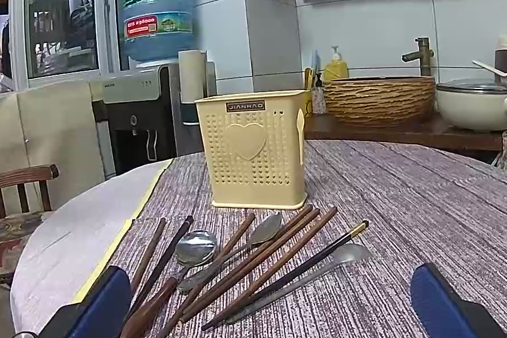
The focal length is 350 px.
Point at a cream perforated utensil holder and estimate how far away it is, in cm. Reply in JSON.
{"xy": [250, 132], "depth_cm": 44.6}
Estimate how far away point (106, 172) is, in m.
1.21
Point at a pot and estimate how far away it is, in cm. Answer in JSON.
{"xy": [473, 104], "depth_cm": 77.6}
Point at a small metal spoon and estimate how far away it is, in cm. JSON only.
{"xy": [269, 227], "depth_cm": 39.0}
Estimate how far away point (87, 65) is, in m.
1.15
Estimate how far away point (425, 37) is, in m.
1.10
